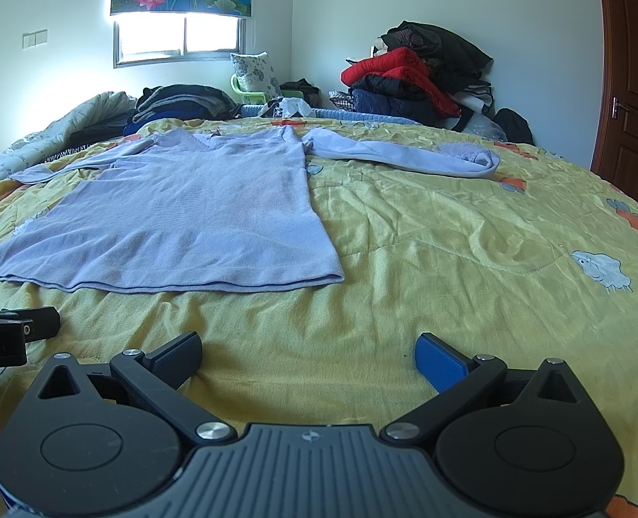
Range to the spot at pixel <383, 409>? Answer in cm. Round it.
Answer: approx. 12 centimetres
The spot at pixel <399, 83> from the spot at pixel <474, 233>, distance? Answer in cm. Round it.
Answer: approx. 150 centimetres
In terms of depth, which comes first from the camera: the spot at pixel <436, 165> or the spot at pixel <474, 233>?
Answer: the spot at pixel <474, 233>
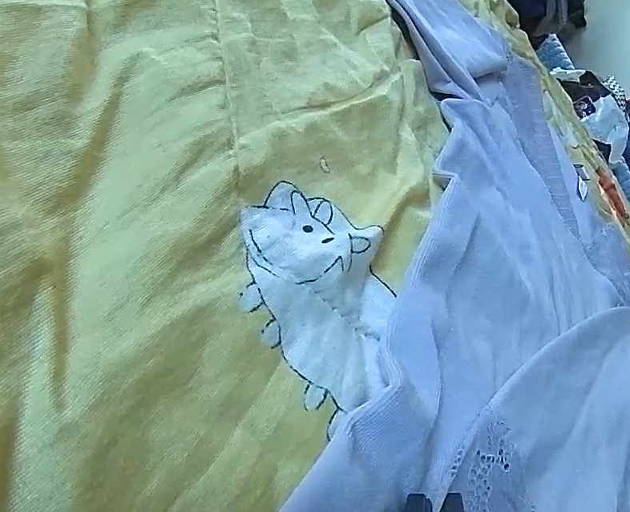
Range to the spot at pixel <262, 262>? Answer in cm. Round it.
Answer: approx. 15 centimetres
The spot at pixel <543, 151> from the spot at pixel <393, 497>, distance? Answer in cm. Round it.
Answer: approx. 35 centimetres
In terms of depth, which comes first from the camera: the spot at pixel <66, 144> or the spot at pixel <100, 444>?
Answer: the spot at pixel <100, 444>
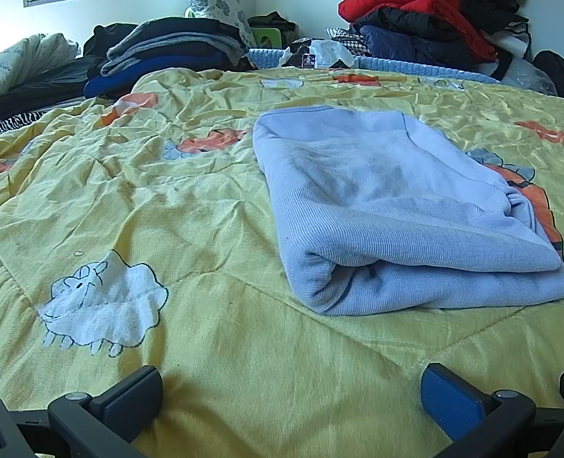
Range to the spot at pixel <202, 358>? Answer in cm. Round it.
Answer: approx. 15 centimetres
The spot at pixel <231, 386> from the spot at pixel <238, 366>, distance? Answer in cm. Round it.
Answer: approx. 1 centimetre
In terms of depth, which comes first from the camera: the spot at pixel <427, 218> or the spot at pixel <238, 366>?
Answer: the spot at pixel <238, 366>
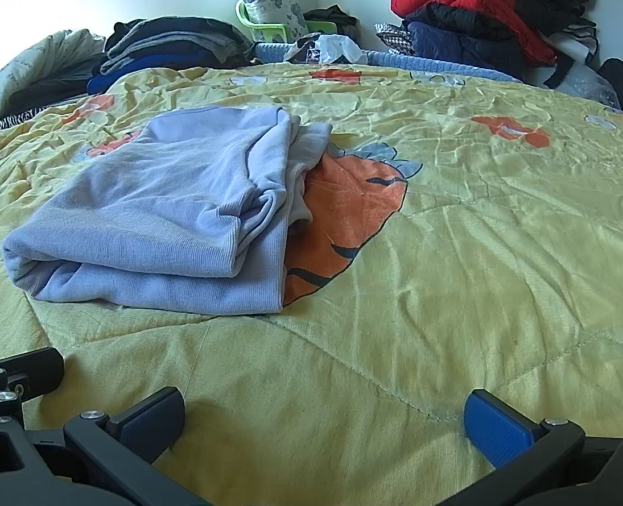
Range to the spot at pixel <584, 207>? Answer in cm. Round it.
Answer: approx. 27 centimetres
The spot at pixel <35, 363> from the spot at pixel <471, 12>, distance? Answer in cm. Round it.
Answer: approx. 165 centimetres
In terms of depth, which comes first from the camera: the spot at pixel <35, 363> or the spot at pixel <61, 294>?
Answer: the spot at pixel <35, 363>
